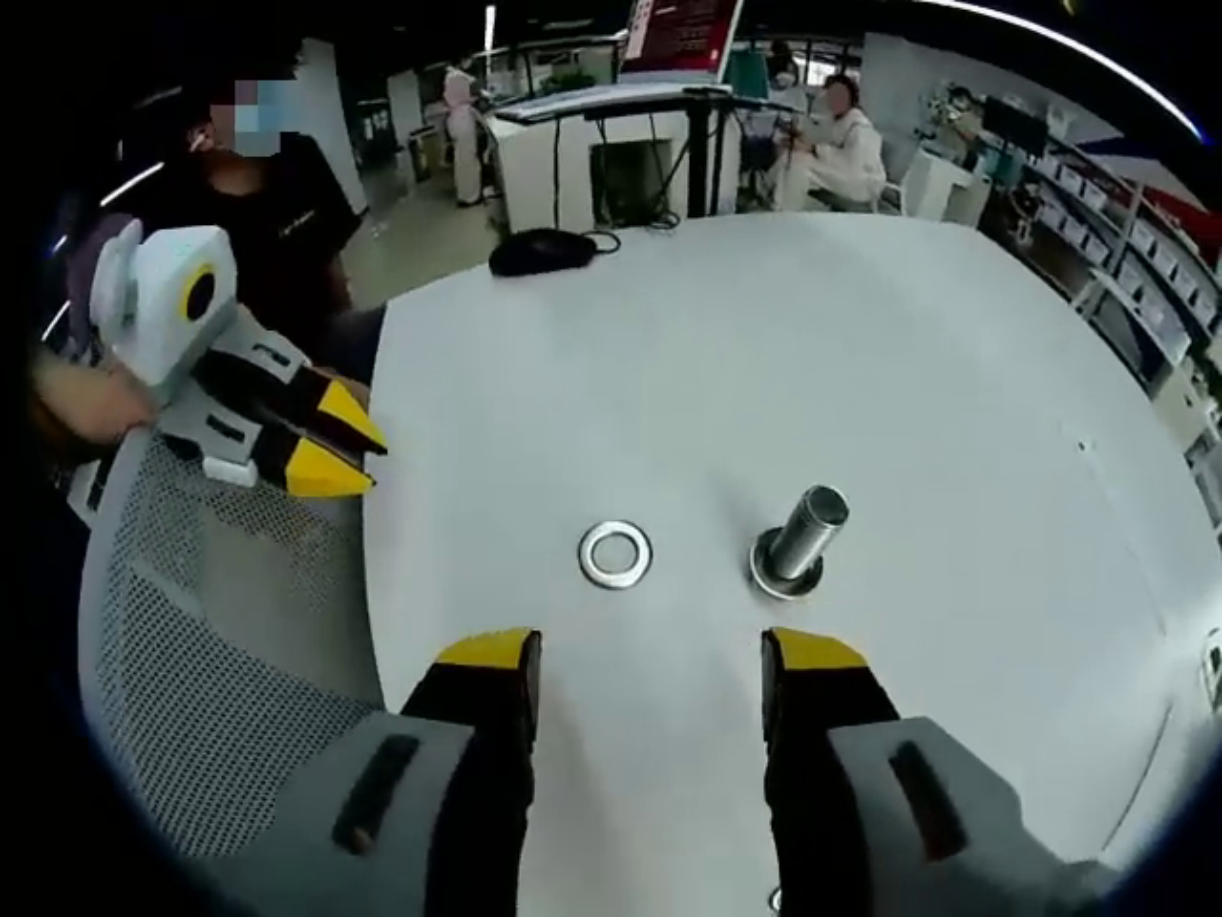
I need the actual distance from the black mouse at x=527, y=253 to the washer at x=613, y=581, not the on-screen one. Approx. 12.8 inches
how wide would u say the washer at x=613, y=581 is Approx. 1.4 inches
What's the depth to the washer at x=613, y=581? Approx. 7.3 inches
